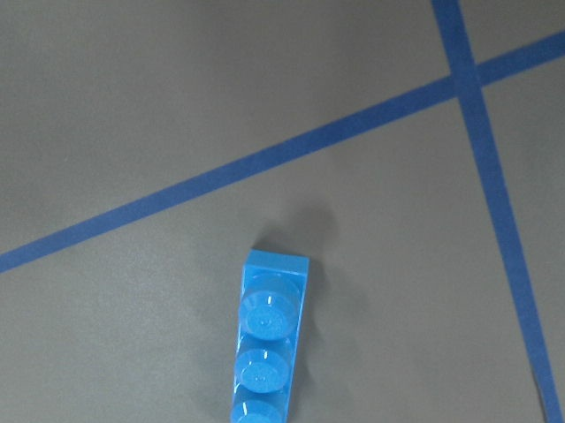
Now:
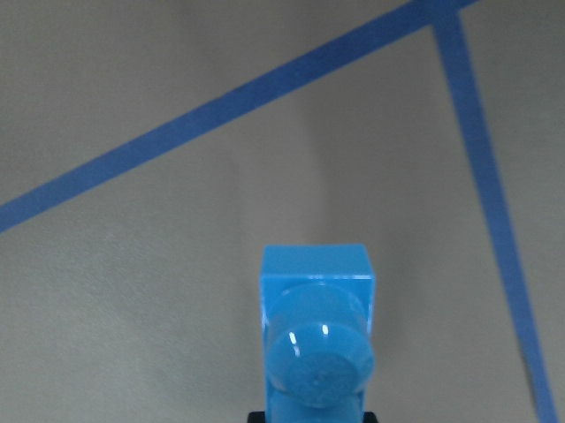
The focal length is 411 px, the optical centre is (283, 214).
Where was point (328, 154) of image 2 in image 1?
[366, 194]
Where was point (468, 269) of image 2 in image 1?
[481, 298]
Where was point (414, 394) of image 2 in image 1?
[427, 402]
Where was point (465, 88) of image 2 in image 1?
[485, 148]
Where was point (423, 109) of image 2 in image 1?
[448, 162]
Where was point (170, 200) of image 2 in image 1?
[234, 221]
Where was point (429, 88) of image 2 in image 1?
[454, 146]
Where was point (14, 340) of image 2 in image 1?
[98, 322]
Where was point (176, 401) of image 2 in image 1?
[222, 386]
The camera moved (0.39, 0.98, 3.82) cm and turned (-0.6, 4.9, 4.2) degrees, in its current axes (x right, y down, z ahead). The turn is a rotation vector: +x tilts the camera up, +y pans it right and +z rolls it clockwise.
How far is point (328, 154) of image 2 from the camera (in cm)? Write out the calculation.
Match in image 1: (366, 194)
Lens distortion: small
With the camera's turn undone = (366, 194) rotated by (0.6, -4.9, -4.2) degrees = (328, 185)
Shift in y = 185 - 154 = 31 px
Pixels from centre = 185 - 214 = -29 px
Depth = (focal length * move down - pixels from centre * move ahead) / shift = (411 * 0.98 - (-29) * 3.82) / 31 = (402.78 - (-110.78)) / 31 = 513.56 / 31 = 16.6 cm
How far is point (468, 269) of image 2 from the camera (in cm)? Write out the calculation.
Match in image 1: (481, 298)
Lens distortion: small
With the camera's turn undone = (481, 298) rotated by (0.6, -4.9, -4.2) degrees = (444, 278)
Shift in x = 444 - 468 = -24 px
Pixels from centre = 444 - 283 = 161 px
Depth = (focal length * move right - pixels from centre * move ahead) / shift = (411 * 0.39 - 161 * 3.82) / (-24) = (160.29 - 615.02) / (-24) = -454.73 / (-24) = 18.9 cm
